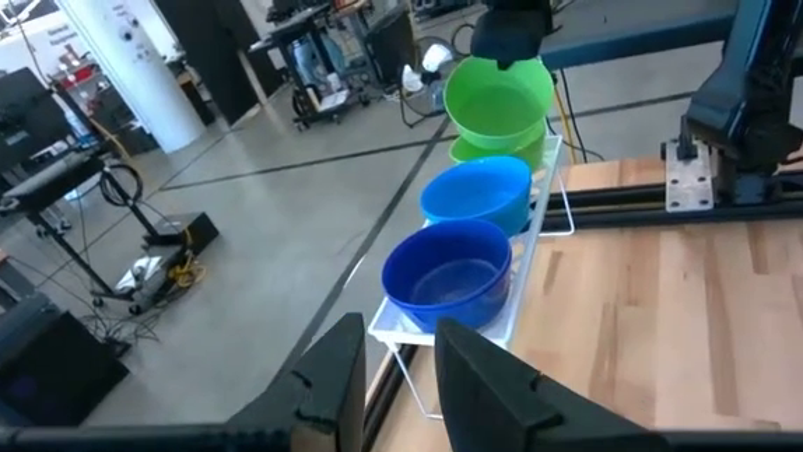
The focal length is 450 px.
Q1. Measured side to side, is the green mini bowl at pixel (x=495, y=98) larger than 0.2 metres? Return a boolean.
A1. False

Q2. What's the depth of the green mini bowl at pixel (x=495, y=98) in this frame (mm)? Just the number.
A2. 549

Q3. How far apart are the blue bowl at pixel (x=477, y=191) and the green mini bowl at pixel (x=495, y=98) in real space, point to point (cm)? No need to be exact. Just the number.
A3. 12

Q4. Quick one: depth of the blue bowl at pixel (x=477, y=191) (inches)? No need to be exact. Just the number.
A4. 21

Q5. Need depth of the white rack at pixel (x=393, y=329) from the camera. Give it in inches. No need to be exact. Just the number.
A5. 17

